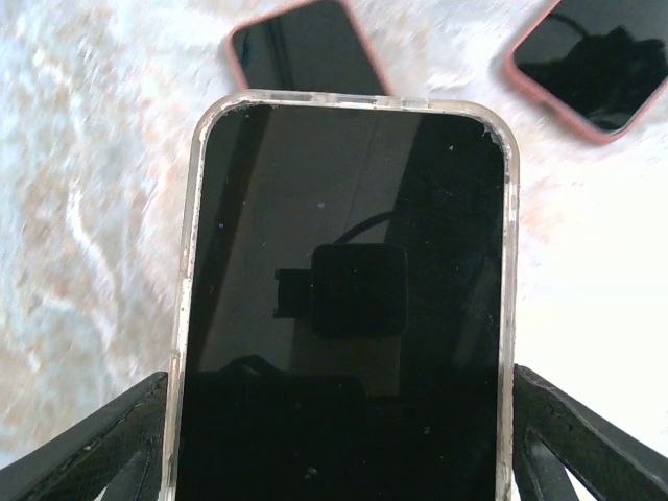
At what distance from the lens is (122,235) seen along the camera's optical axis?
21.9cm

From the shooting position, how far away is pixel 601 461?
0.195 ft

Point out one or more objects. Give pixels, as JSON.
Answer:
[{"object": "clear phone case", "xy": [344, 313]}]

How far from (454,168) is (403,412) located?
0.054 meters

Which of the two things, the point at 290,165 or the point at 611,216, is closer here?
the point at 290,165

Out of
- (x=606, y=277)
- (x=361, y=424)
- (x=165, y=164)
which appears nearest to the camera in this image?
(x=361, y=424)

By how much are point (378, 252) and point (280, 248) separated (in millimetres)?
22

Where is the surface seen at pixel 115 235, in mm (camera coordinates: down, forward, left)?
(-9, 219, 117)

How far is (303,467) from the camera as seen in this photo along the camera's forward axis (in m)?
0.085

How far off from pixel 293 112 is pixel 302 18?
0.543 ft

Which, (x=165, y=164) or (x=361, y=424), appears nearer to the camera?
(x=361, y=424)

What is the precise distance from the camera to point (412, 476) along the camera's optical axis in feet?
0.276

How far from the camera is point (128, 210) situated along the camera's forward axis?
0.221 meters

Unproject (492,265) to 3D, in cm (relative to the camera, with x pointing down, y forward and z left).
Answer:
(0.3, 8.9, -3.5)

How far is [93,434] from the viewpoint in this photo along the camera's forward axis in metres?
0.065

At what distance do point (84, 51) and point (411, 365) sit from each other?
0.884 ft

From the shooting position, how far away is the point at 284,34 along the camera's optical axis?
22.6cm

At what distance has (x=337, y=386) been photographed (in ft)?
0.284
